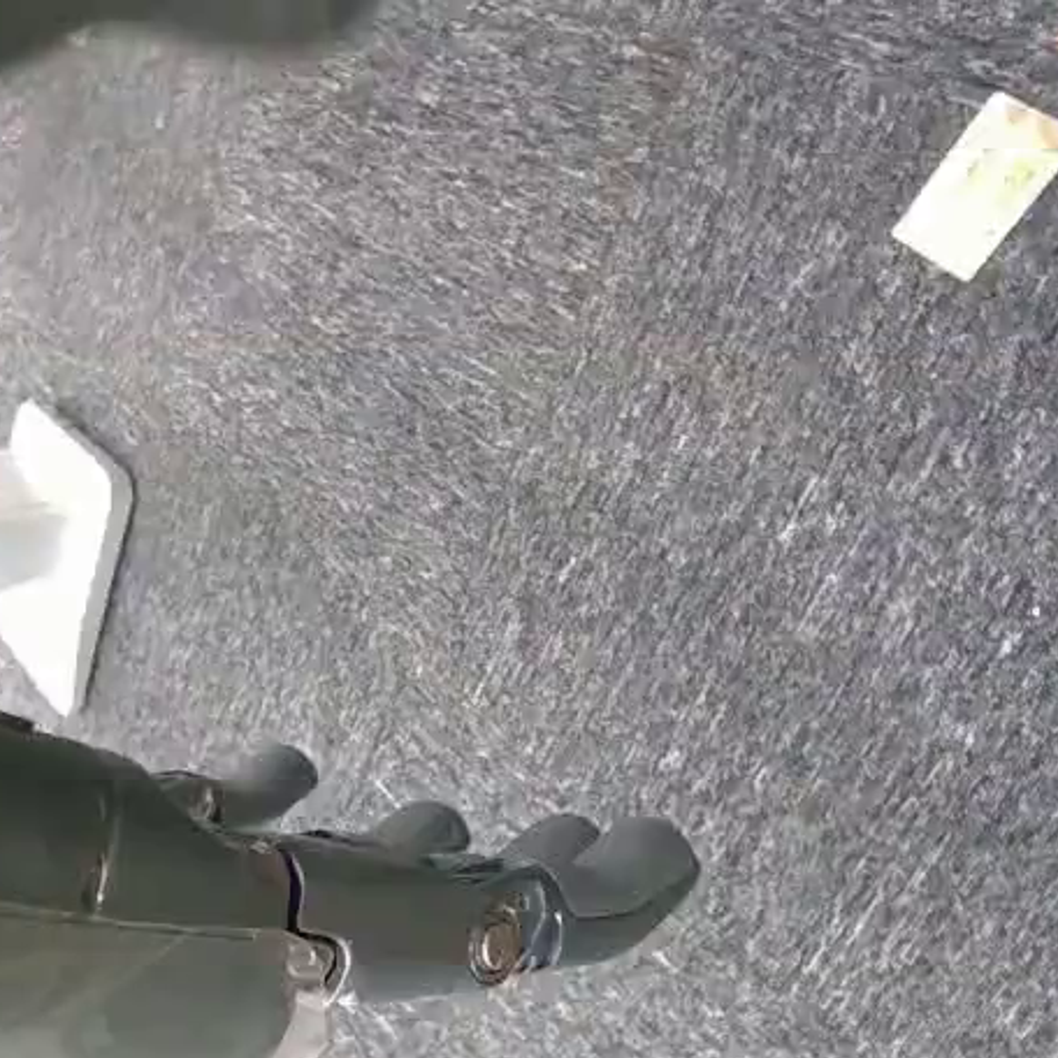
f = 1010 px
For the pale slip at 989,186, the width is 6 cm.
